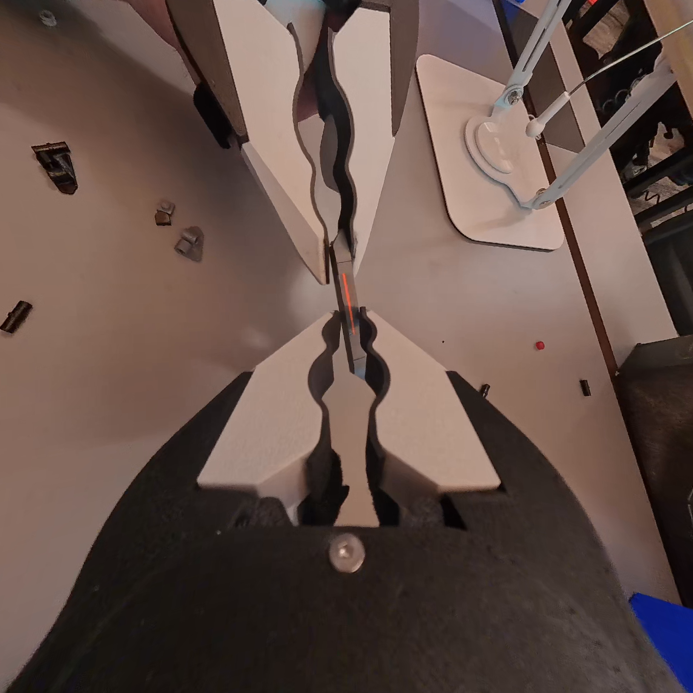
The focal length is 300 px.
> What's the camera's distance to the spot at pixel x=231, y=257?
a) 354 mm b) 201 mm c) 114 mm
b) 201 mm
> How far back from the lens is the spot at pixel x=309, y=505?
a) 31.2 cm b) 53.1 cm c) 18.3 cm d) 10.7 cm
c) 18.3 cm
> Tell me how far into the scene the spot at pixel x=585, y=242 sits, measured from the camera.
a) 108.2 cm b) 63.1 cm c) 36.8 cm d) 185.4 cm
c) 36.8 cm
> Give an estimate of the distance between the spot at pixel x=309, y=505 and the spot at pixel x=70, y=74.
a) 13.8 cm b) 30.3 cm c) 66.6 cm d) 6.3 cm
b) 30.3 cm
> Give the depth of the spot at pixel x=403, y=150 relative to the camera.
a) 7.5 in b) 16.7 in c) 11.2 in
c) 11.2 in
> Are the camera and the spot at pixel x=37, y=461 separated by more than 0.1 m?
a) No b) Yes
b) Yes
